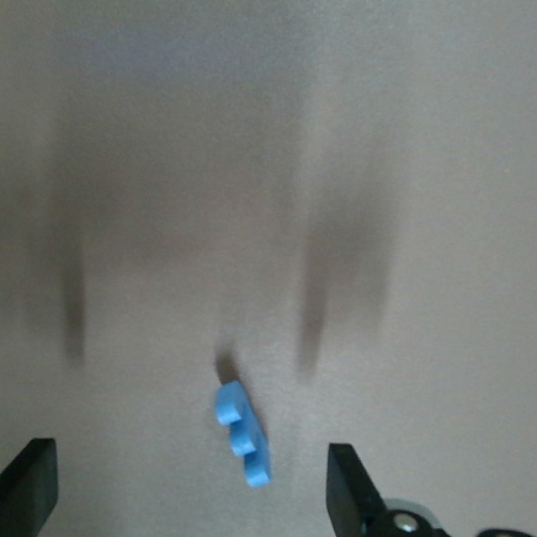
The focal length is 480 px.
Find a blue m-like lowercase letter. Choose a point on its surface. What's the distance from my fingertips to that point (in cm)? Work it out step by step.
Where the fingertips would meet: pixel (193, 467), depth: about 16.4 cm
Blue m-like lowercase letter: pixel (240, 432), depth: about 17.5 cm
Ahead = object depth - fingertip depth = 17.5 - 16.4 = 1.1 cm
Right of the fingertips: about 1.7 cm
Down from the fingertips: about -0.9 cm
Distance = sqrt(ahead^2 + right^2 + down^2) = sqrt(1.1^2 + 1.7^2 + (-0.9)^2) = 2.2 cm
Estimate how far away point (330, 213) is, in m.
0.173
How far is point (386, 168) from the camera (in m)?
0.169
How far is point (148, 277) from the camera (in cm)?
18.1
